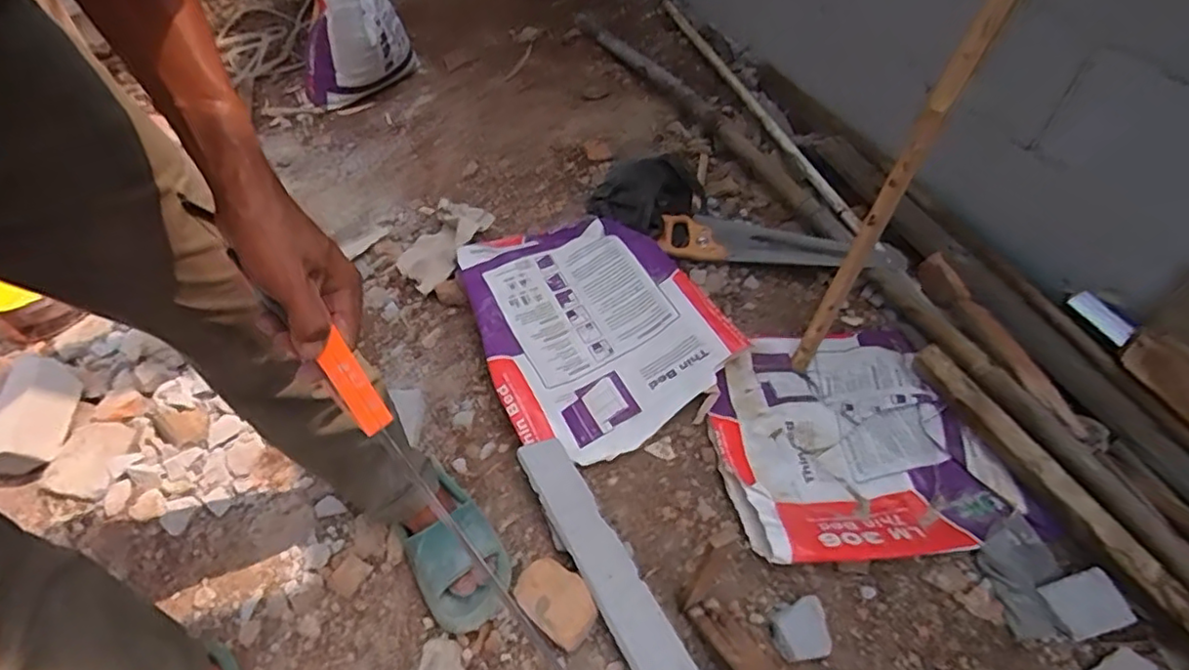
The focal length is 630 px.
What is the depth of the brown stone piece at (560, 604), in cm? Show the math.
Edge pixels: (524, 568), (589, 633)
Real size ≈ 12.7 cm
Size in pixels = sqrt((589 - 524)^2 + (633 - 568)^2) = 92 px
Depth = focal length * real size / size in pixels = 630 * 12.7 / 92 = 87.0 cm
